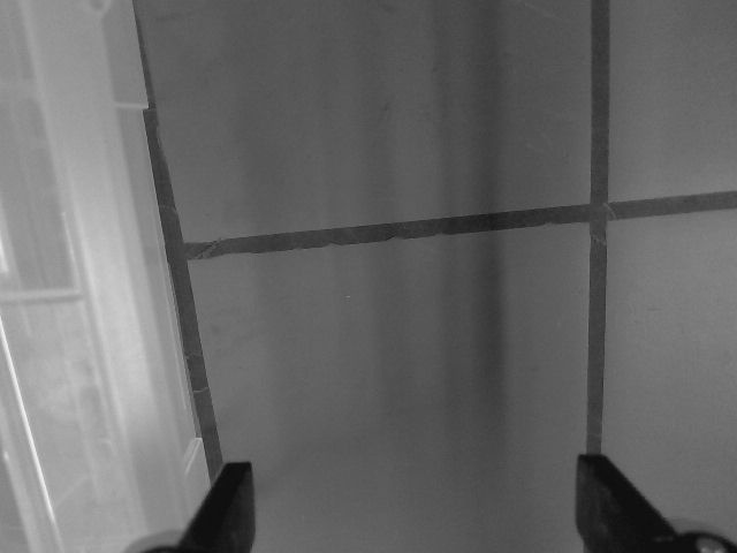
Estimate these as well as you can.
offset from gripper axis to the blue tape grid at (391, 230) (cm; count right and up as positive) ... [+0, +7]
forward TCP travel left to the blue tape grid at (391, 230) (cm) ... 15
